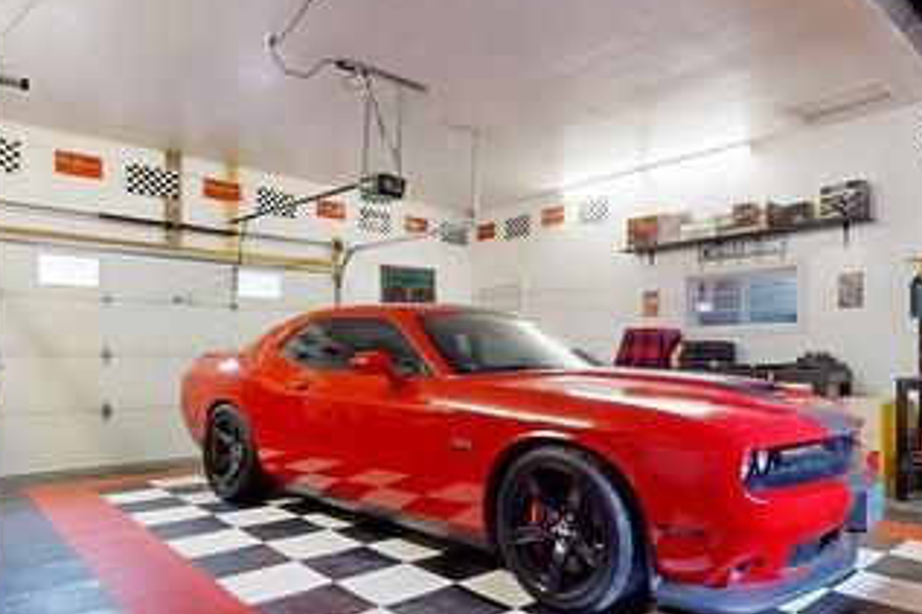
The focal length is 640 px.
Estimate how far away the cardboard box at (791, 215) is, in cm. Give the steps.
Opposite edges: (767, 218), (816, 214)
Physical size ≈ 38.3 cm
Size in pixels = √((816 − 767)² + (218 − 214)²) = 49 px
Distance = focal length × physical size ÷ size in pixels = 640 × 38.3 ÷ 49 = 500.2 cm
